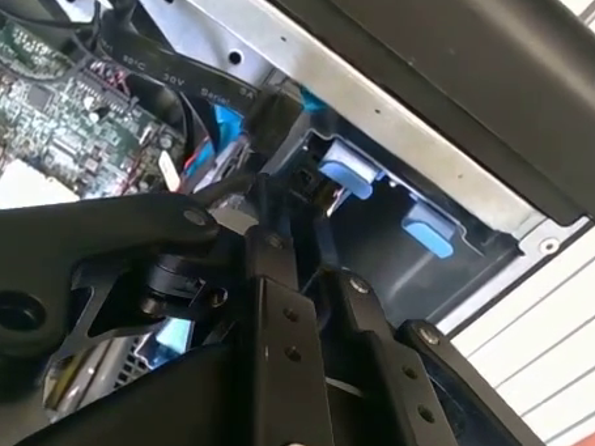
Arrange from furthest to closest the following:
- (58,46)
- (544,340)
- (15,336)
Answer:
(544,340) → (58,46) → (15,336)

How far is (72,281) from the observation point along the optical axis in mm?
84

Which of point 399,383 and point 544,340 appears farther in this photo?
point 544,340

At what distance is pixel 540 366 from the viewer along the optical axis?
1.243ft

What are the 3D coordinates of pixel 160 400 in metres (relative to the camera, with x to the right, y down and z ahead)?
(-0.020, 0.025, 0.072)

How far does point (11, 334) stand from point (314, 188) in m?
0.104

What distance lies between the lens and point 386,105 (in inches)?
4.99

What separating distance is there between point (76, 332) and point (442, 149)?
0.310 ft

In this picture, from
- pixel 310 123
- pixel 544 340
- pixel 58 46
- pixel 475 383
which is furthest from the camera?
pixel 544 340

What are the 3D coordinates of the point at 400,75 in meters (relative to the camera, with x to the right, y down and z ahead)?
(0.024, -0.034, 0.123)

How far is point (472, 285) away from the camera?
0.158m

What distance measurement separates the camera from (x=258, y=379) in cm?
7.5

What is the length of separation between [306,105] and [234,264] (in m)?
0.048

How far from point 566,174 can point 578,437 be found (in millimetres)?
373

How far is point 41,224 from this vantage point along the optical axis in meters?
0.085

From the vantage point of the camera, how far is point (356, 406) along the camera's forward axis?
0.090 meters

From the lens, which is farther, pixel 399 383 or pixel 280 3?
pixel 280 3

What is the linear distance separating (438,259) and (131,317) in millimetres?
119

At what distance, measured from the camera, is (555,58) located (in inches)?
4.85

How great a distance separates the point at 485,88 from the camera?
0.124 meters

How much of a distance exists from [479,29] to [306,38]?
39 mm

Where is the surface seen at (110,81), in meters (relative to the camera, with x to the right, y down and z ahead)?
(-0.100, -0.075, 0.272)

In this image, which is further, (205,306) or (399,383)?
(205,306)
